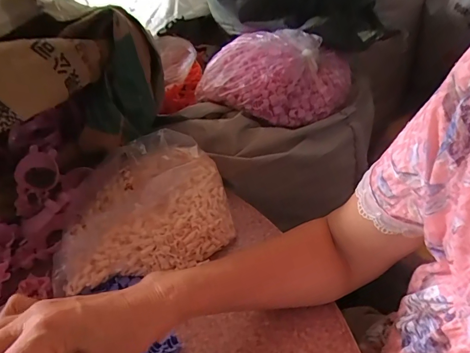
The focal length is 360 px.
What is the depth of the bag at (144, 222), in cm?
47.7
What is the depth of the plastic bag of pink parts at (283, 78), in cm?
69.1
